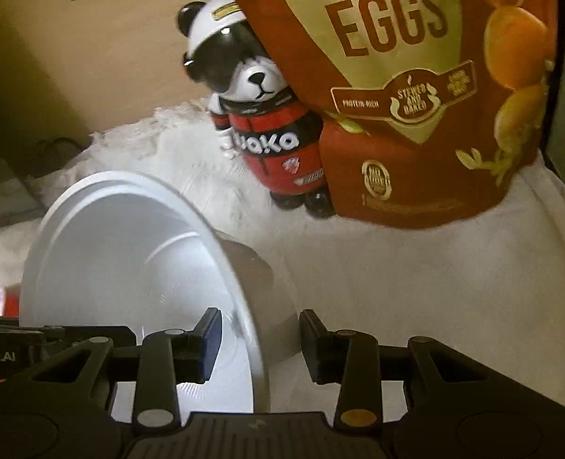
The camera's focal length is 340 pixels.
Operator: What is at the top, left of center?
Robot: It is a small black-and-white panda figure with red on its outfit.
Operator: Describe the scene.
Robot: A black gripper reaches in from the bottom of the view, around a tilted white bowl or cup on the left. Behind it, a panda figure and a reddish-brown package with printed lettering rest on a pale, cloth-like surface. The background at the upper left is tan.
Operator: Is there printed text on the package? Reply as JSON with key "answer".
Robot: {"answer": "yes"}
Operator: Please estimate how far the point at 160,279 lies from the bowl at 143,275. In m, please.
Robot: 0.009 meters.
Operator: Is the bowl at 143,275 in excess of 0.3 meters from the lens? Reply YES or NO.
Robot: NO.
